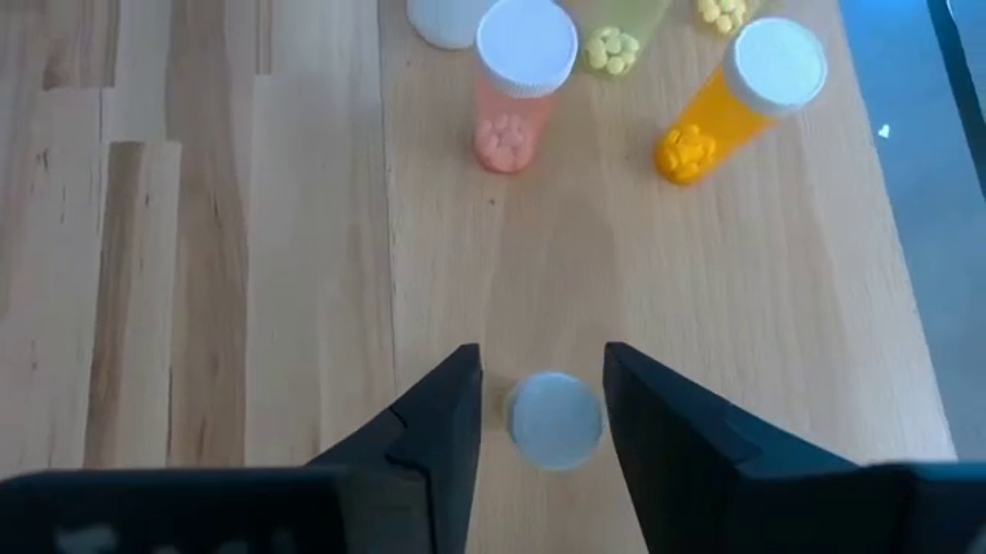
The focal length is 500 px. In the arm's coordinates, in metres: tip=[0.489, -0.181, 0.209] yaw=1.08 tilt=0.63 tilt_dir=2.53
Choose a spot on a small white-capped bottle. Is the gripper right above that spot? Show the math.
Small white-capped bottle: at (556, 419)
Where the gripper would land: (516, 380)
Offset right in the image ≈ 0.000 m
Offset up in the image ≈ -0.013 m
Image right, in the arm's axes = (cos(yaw), sin(yaw)) = (cos(1.08), sin(1.08)) = (0.471, 0.882)
Image up, in the arm's axes = (-sin(yaw), cos(yaw)) = (-0.882, 0.471)
Move = offset right × image right + offset up × image up = 0.000 × (0.471, 0.882) + (-0.013) × (-0.882, 0.471) = (0.011, -0.006) m
Goal = tip + move = (0.489, -0.181) + (0.011, -0.006) = (0.500, -0.187) m
Length of the move = √(0.011² + (-0.006)²) = 0.013 m
Lined up (within 0.02 m)? 0.013 < 0.02, so yes
